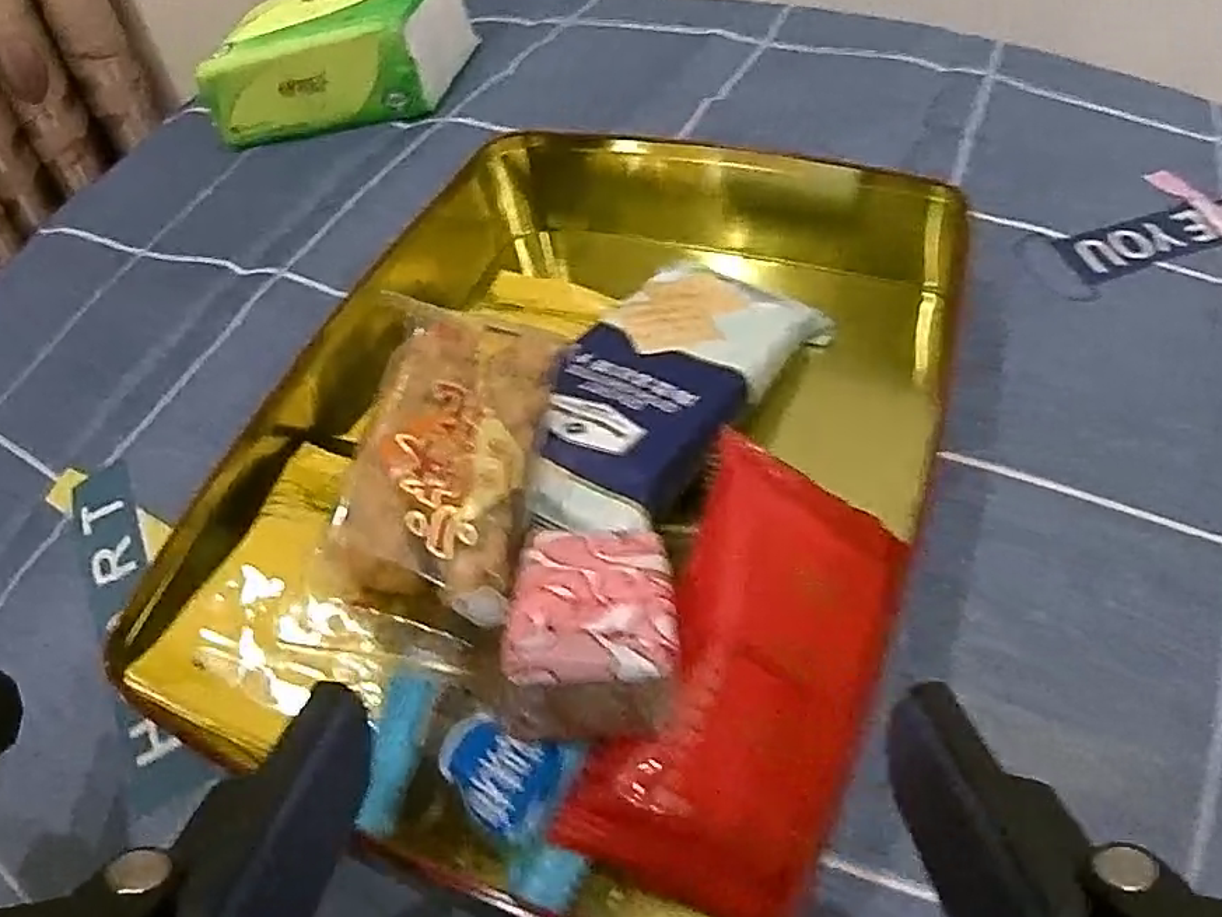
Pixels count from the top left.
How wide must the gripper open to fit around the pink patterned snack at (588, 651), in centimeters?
That'd be about 3.3 cm.

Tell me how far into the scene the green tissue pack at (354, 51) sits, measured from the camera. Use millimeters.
About 390 mm.

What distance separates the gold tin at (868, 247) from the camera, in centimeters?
I'd say 28.5 cm.

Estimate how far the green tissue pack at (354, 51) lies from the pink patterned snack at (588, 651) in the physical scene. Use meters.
About 0.365 m.

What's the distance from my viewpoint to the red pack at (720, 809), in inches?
It's roughly 6.6 in from the lens.

